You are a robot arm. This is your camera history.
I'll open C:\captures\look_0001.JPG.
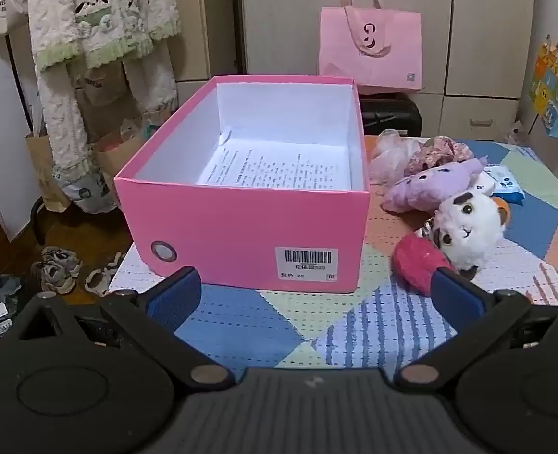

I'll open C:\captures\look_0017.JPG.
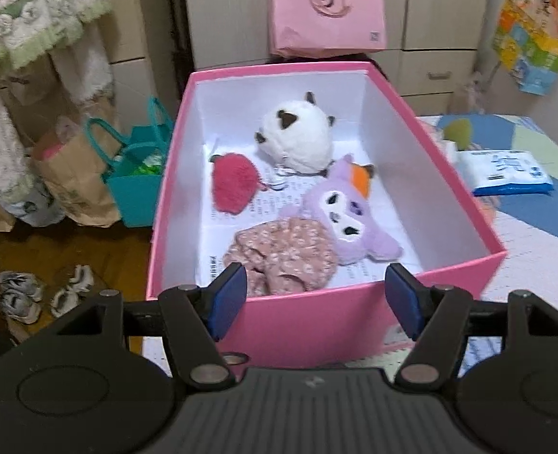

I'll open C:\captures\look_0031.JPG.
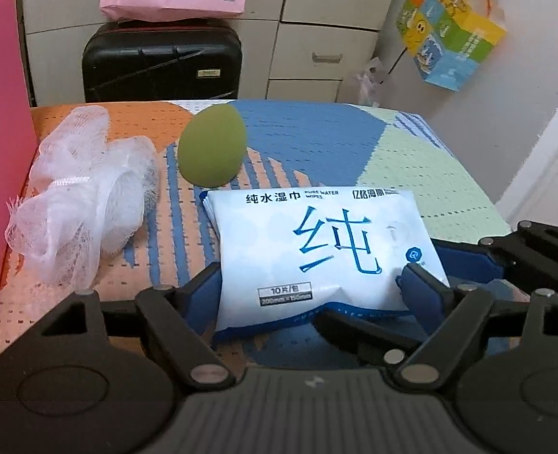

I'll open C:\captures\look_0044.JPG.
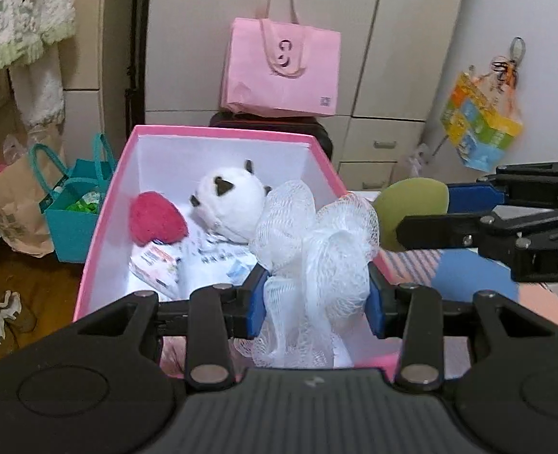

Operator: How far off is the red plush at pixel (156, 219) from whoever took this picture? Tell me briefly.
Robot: Roughly 0.351 m from the viewpoint.
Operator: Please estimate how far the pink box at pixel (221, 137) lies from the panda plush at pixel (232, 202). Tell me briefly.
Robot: Around 0.074 m, point to point.
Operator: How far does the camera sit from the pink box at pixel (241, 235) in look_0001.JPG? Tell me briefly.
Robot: 0.280 m from the camera.
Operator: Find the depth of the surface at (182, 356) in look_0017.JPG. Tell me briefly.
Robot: The camera is 0.071 m from the surface at (182, 356) in look_0017.JPG.
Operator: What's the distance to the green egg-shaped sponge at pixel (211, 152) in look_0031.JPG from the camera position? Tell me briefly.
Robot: It's 0.194 m away.
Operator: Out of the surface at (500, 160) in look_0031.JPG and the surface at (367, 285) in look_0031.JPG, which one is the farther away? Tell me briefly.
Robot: I think the surface at (500, 160) in look_0031.JPG.
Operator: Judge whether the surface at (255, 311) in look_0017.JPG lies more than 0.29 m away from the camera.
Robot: no
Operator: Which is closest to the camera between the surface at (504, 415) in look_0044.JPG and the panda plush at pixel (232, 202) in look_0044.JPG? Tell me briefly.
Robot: The surface at (504, 415) in look_0044.JPG, it seems.
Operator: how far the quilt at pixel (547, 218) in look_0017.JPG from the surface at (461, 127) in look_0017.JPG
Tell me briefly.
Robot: Roughly 0.159 m in a straight line.
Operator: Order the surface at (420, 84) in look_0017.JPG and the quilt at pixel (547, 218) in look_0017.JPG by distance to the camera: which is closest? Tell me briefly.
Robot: The quilt at pixel (547, 218) in look_0017.JPG is nearer the lens.
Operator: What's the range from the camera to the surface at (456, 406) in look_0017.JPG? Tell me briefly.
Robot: Maybe 0.051 m.
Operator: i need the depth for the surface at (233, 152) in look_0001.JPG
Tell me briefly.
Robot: Approximately 0.518 m.
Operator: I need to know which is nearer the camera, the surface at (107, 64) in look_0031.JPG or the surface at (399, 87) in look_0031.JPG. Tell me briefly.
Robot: That's the surface at (107, 64) in look_0031.JPG.
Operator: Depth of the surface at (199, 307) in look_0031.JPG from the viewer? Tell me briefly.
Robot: About 0.118 m.
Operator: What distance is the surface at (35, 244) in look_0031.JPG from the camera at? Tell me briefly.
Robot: Roughly 0.126 m.
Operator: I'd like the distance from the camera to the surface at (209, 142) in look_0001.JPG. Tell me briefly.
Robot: The depth is 0.487 m.
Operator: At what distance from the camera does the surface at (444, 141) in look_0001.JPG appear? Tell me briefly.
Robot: It's about 0.403 m away.
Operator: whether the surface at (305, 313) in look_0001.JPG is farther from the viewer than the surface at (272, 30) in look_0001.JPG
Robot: no
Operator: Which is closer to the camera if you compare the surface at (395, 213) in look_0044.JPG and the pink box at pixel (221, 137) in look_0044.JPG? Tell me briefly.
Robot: Going with the surface at (395, 213) in look_0044.JPG.
